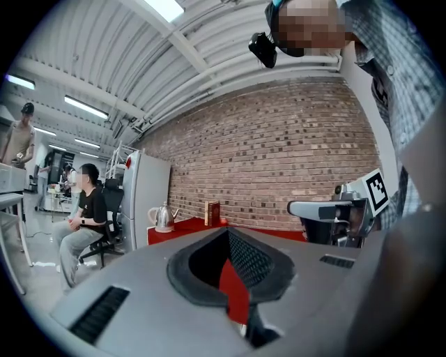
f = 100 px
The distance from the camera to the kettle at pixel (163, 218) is 73.0 cm.
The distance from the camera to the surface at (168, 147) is 177.0 cm.
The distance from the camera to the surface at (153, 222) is 72.7 cm.
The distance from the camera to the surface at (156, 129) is 220.6 cm.
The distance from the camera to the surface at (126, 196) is 106.5 cm.
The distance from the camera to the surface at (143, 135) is 256.7 cm.
